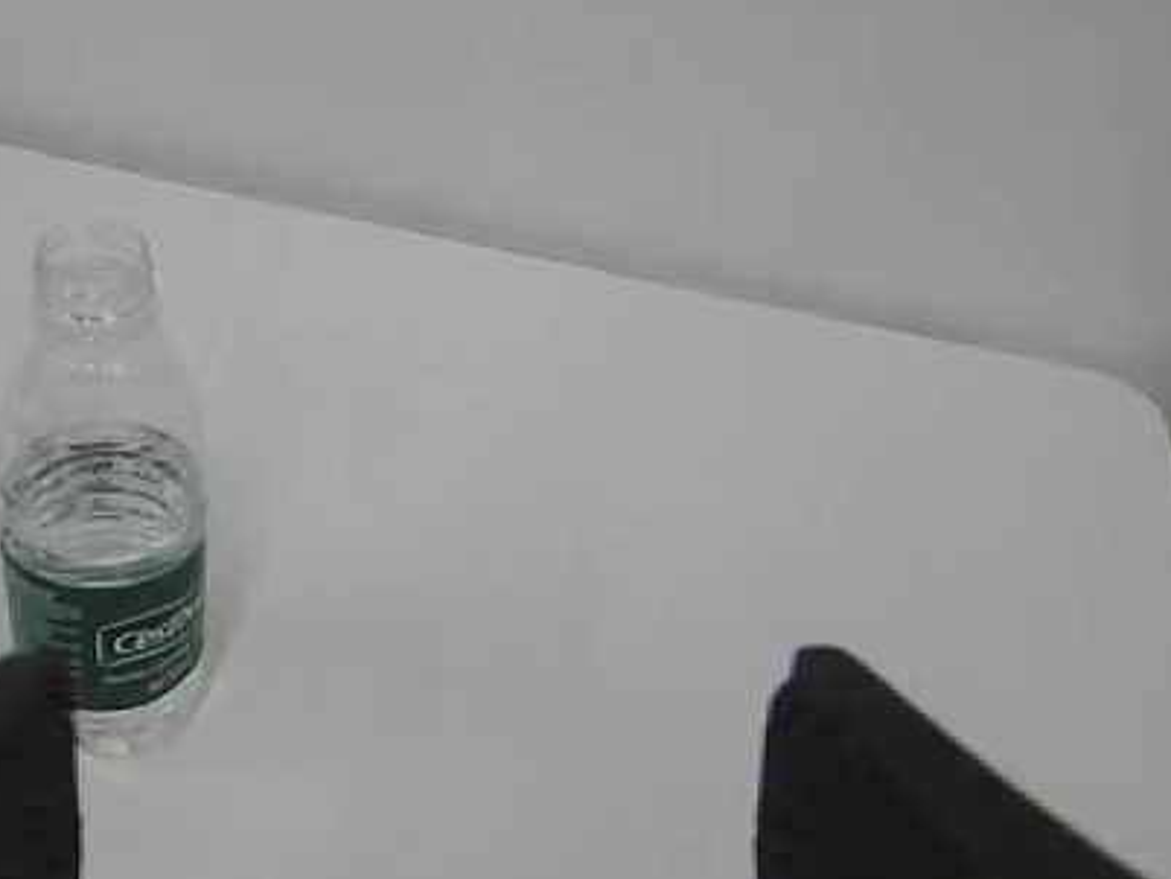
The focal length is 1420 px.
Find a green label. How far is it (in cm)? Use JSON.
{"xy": [132, 638], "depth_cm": 41.6}
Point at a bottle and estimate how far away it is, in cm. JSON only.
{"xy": [100, 420], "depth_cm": 38.4}
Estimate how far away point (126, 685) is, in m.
0.43
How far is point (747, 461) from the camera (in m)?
0.59
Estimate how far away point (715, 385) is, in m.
0.63
